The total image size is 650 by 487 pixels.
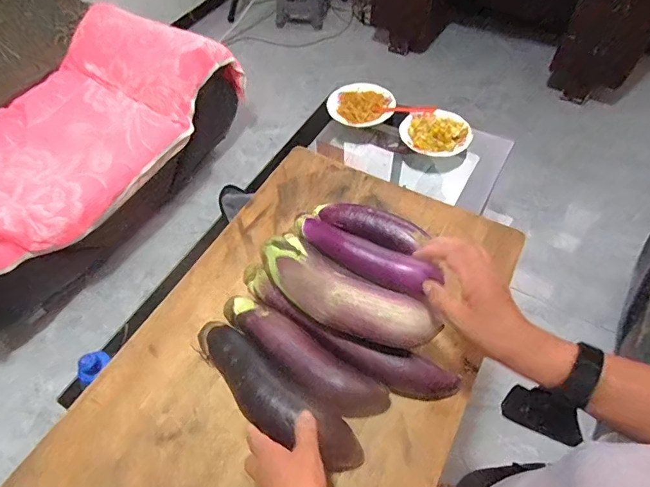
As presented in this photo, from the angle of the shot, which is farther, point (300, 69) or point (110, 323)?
point (300, 69)

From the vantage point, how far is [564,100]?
2.035m

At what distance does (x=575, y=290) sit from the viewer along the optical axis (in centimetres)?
153.6

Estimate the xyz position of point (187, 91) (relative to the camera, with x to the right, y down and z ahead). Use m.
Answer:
(-0.489, -0.538, 1.507)

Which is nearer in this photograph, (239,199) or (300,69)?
(239,199)

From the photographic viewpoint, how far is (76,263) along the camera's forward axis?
1394 mm

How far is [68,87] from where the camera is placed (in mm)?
1522

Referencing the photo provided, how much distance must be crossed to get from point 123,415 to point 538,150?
192.8 cm

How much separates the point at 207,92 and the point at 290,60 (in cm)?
81.0

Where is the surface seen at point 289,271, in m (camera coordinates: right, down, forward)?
(-0.044, 0.035, 0.537)

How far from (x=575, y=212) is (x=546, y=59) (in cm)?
79.0

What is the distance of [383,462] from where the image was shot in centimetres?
49.6

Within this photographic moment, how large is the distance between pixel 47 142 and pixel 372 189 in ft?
3.890

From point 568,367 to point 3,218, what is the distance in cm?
134.9

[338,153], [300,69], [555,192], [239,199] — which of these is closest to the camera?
[239,199]

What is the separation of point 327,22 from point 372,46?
1.008 feet

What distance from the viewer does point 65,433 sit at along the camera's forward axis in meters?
0.513

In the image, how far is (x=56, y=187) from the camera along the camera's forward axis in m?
1.249

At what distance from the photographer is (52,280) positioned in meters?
1.346

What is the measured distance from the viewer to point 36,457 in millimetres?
498

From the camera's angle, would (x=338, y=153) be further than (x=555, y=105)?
No

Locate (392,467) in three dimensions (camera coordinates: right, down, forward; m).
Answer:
(0.076, 0.256, 0.492)

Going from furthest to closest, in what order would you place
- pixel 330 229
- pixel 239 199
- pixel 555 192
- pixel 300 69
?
pixel 300 69 > pixel 555 192 > pixel 239 199 > pixel 330 229
